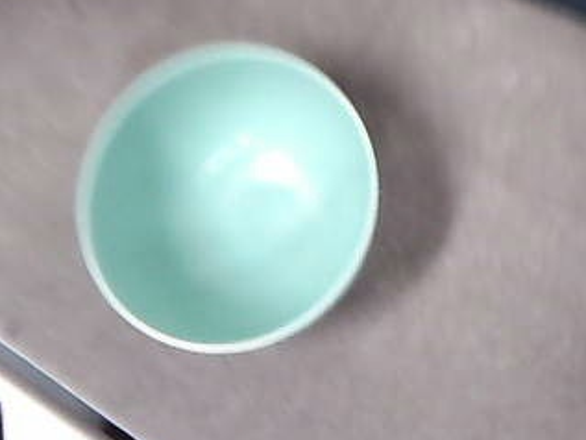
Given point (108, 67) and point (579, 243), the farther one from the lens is point (108, 67).
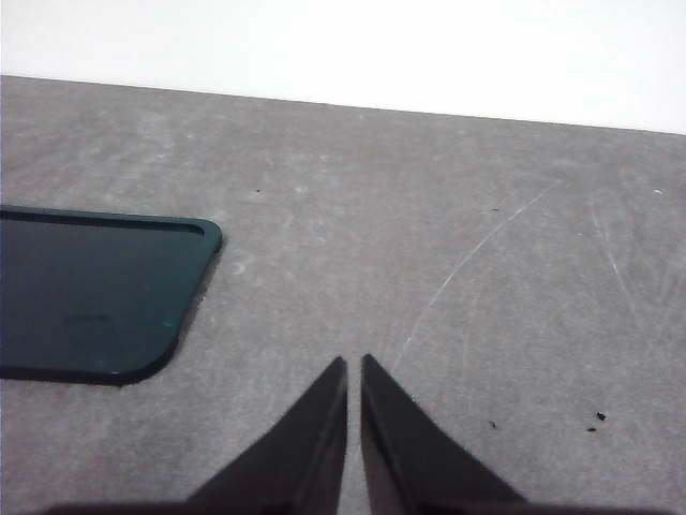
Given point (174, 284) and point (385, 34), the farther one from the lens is point (385, 34).
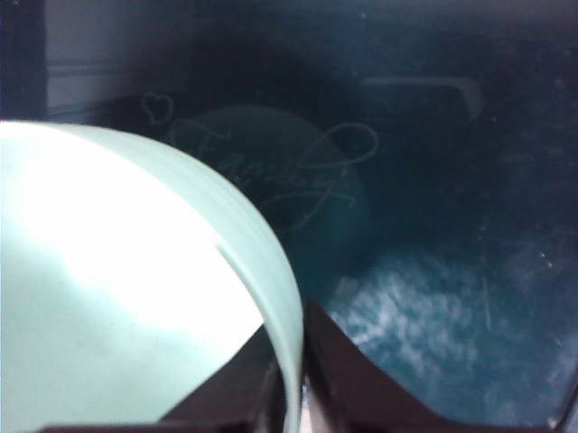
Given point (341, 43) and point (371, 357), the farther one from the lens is point (371, 357).
